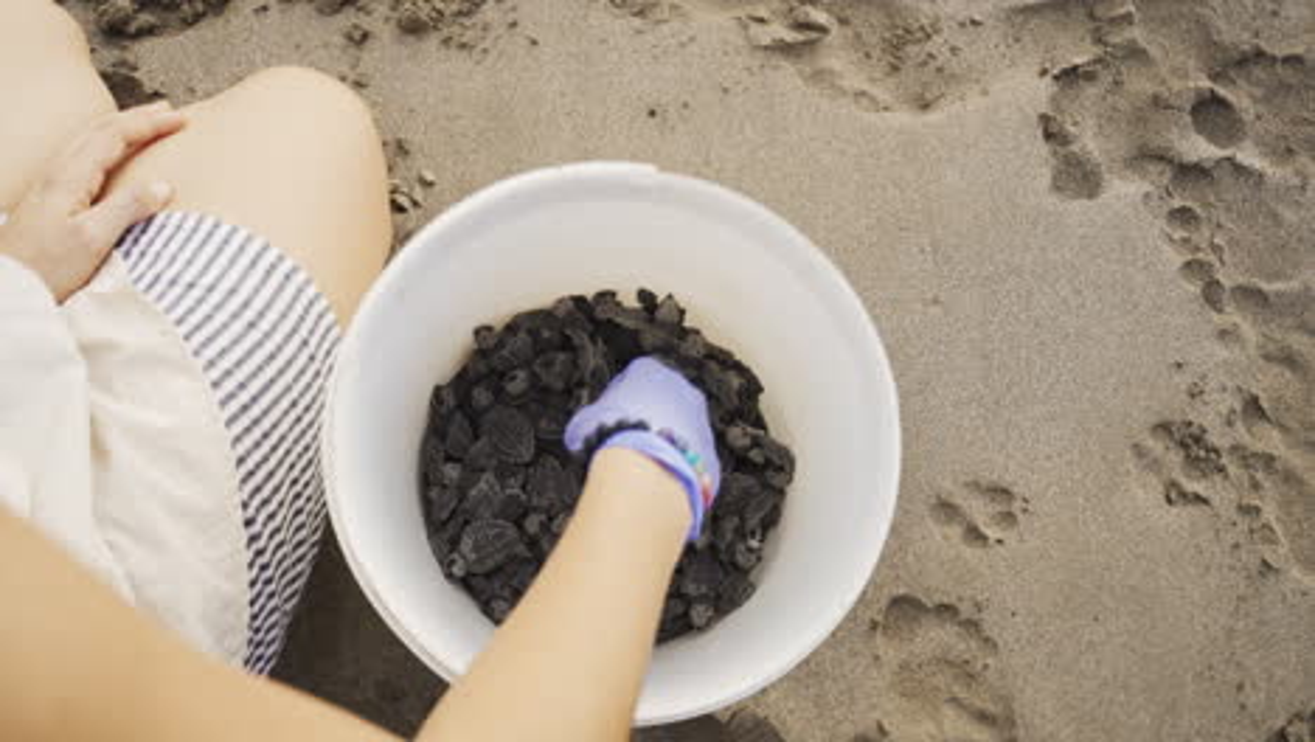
Q: Check whether the width of the white bucket seen at x=723, y=299 is under 10 cm. True or false?
A: False.
